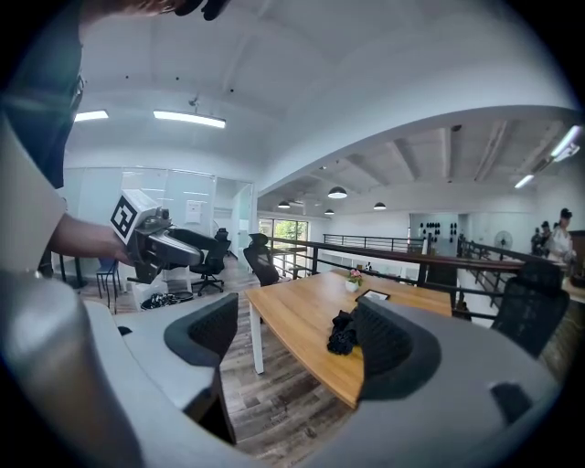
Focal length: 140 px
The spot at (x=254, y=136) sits 3.03 m from the camera.
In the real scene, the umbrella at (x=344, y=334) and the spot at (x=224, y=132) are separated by 3.80 m, point to point.
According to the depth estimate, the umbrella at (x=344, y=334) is 0.37 m from the camera.
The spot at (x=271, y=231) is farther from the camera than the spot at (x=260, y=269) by 4.84 m.
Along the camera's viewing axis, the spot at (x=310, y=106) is 1.91 m out.
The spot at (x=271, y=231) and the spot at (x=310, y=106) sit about 5.16 m from each other.
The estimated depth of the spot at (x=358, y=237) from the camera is 6.22 m.
